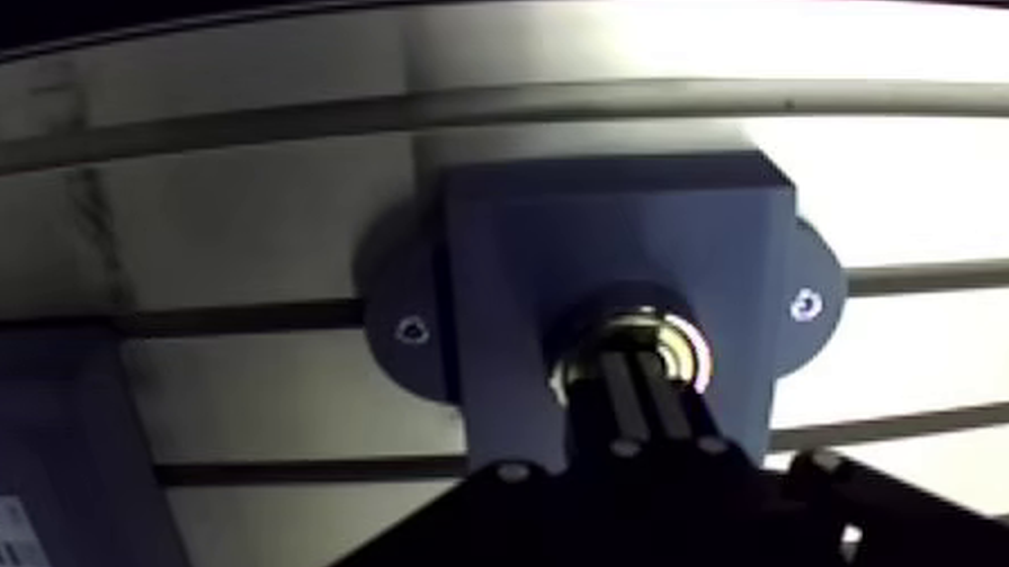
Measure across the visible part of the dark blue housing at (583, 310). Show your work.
Real span ≈ 11.8 cm
Edges: (364, 321), (846, 299)
Span in pixels = √((846 − 364)² + (321 − 299)²) = 483 px
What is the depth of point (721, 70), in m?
0.185
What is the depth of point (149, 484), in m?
0.228
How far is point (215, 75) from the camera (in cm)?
18.5
